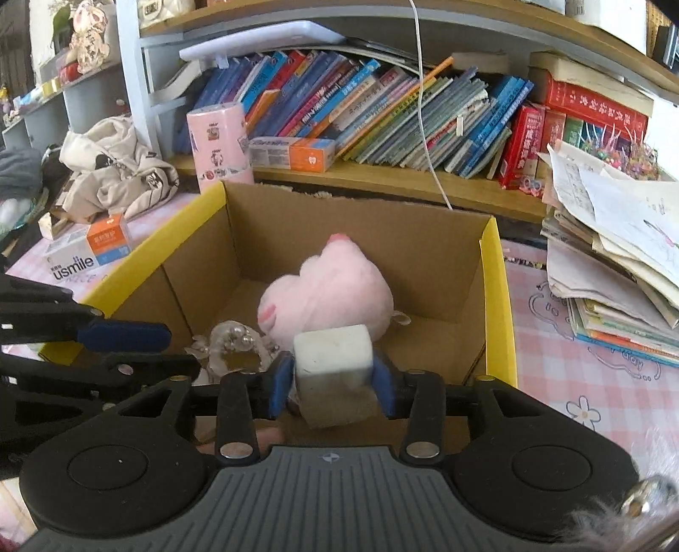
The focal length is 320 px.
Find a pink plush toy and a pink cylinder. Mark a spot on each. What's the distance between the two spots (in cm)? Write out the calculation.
Pink plush toy: at (338, 288), depth: about 22.9 cm
Pink cylinder: at (217, 133), depth: about 37.3 cm
Gap in the image plane: about 25.6 cm
Depth gap = 37.3 - 22.9 = 14.4 cm
Distance = sqrt(gap in the image plane^2 + depth gap^2) = sqrt(25.6^2 + 14.4^2) = 29.4 cm
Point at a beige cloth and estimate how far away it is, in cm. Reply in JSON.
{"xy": [119, 175], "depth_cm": 47.6}
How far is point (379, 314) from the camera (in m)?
0.234
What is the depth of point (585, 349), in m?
0.253
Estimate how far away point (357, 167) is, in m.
0.487
